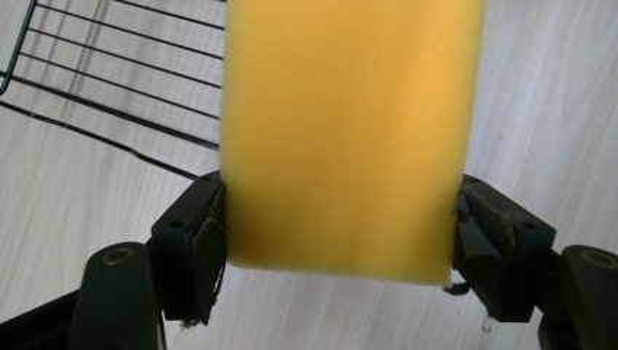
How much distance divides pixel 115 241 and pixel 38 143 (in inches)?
4.14

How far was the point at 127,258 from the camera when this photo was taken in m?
0.065

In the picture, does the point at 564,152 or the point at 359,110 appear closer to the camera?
the point at 359,110

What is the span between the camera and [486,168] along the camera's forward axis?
0.648 ft

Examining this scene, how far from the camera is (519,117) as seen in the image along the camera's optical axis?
7.72 inches

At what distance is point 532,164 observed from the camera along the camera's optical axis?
0.194 metres

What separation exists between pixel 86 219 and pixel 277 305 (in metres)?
0.161

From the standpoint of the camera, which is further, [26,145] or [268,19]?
[26,145]

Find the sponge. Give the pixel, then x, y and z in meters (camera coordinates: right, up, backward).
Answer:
(343, 131), at (0.009, 0.012, -0.085)

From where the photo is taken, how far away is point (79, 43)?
24.9cm

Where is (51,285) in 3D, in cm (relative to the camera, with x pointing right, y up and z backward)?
(-20.0, -8.5, -24.4)

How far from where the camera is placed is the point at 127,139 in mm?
238

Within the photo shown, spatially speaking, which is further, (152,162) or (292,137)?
(152,162)

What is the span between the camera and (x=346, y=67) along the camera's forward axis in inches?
3.26

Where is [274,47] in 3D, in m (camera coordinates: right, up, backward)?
(-0.009, 0.034, -0.084)

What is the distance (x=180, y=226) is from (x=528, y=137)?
209 mm

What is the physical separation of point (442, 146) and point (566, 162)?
161mm

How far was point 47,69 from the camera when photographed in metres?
0.253
